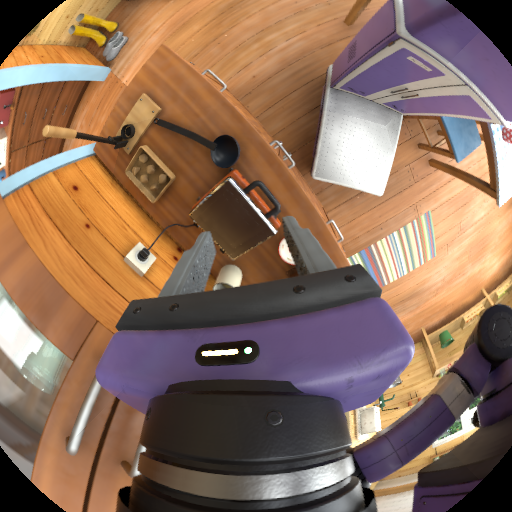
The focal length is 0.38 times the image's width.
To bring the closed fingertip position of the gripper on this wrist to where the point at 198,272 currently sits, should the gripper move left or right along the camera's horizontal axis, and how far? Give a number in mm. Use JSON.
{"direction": "left", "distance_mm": 33}

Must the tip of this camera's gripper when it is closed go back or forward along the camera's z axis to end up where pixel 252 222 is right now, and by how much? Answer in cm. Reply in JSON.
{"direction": "forward", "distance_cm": 33.7}

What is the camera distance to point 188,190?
0.579m

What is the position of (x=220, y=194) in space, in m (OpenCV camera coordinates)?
(-0.093, -0.162, 0.483)

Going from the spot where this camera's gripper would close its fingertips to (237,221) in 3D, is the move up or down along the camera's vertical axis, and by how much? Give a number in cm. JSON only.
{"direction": "up", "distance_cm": 7.5}

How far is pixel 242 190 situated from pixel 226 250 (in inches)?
7.75

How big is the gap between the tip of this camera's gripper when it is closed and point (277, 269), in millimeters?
555

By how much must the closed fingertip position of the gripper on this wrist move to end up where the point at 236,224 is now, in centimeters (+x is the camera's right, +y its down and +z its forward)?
(-4.7, -6.8, 34.7)

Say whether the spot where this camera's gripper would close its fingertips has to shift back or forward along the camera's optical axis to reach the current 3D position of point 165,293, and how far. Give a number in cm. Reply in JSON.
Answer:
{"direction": "back", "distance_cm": 8.4}

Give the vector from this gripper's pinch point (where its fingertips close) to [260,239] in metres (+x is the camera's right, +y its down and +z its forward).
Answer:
(0.021, -0.027, 0.366)

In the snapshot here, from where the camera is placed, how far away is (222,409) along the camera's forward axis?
29 mm

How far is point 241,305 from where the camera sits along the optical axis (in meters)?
0.067

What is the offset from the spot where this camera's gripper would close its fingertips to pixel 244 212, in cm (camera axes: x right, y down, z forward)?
(-2.3, -9.7, 32.2)

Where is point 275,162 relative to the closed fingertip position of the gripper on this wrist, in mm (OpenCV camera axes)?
(63, -245, 315)

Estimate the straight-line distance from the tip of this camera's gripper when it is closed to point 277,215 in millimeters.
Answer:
434

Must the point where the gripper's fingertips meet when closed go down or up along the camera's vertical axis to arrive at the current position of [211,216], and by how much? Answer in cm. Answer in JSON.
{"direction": "up", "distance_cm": 9.1}

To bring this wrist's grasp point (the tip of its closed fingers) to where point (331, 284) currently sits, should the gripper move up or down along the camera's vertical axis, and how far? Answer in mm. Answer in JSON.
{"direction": "down", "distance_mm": 31}

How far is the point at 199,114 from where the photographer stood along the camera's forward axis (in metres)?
0.430

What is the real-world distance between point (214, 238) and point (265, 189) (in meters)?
0.214

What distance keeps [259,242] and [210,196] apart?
0.628ft
